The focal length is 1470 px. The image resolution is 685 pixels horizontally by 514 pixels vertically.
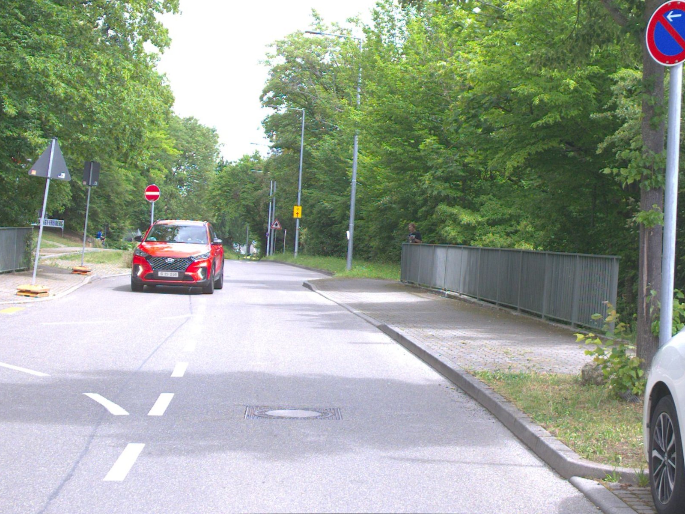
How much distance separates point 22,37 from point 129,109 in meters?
4.32

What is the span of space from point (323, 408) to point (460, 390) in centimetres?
201

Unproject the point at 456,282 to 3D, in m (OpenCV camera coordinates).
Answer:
(2.64, 0.59, 34.13)

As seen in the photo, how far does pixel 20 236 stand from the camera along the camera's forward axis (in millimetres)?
34726

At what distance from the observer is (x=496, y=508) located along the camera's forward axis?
8.18 meters

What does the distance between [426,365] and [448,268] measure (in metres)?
18.8

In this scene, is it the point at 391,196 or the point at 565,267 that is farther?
the point at 391,196

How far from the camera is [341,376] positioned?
15.2 metres

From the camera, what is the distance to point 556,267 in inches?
953

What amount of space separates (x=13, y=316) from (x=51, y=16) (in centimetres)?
1617

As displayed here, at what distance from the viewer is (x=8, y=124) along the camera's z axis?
3167 cm

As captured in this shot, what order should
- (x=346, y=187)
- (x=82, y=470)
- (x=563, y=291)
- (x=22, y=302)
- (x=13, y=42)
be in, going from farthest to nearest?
1. (x=346, y=187)
2. (x=13, y=42)
3. (x=22, y=302)
4. (x=563, y=291)
5. (x=82, y=470)

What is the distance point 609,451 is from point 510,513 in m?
1.71

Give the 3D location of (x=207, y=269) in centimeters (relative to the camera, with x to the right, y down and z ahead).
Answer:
(-305, 27, 3314)

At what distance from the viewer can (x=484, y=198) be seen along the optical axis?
36.2 meters

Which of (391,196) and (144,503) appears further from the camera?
(391,196)

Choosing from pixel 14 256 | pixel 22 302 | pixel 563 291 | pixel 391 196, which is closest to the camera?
pixel 563 291

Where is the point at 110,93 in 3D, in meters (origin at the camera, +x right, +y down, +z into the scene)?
(-5.46, -3.83, 34.55)

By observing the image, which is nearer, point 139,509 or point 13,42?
point 139,509

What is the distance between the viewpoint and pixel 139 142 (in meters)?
38.7

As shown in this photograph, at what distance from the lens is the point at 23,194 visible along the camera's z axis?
35.5m

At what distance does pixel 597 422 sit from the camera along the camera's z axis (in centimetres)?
1090

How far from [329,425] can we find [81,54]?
24.7m
